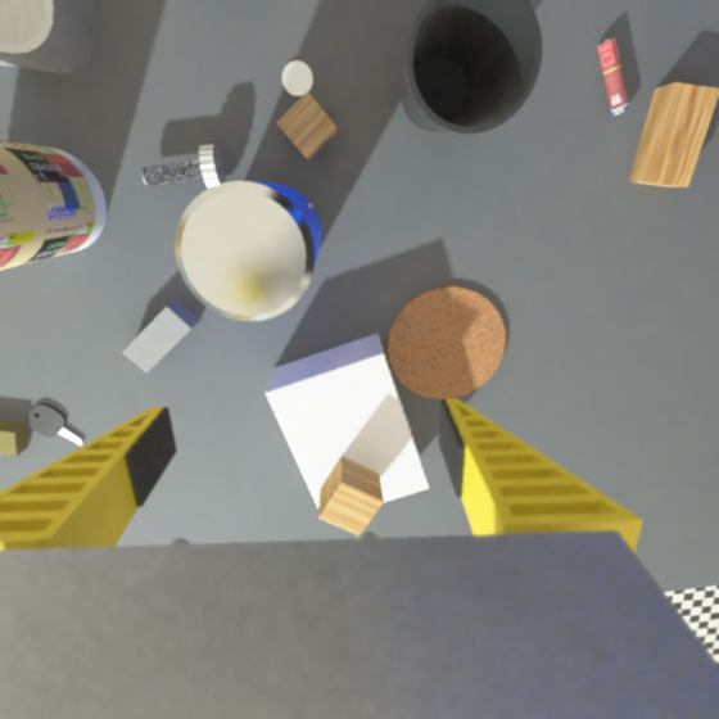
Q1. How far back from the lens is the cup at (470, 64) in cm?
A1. 28.7 cm

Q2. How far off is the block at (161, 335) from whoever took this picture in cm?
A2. 33.2 cm

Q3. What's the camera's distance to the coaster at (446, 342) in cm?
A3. 36.4 cm

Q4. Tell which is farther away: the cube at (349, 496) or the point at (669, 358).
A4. The point at (669, 358)

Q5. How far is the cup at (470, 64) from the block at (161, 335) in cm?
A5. 27.1 cm

